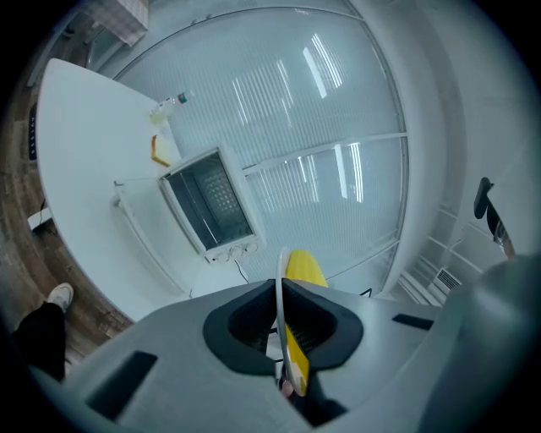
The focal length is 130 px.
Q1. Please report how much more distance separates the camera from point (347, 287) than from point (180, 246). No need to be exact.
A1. I'd say 818 millimetres.

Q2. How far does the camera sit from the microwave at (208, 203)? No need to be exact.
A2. The microwave at (208, 203) sits about 622 millimetres away.

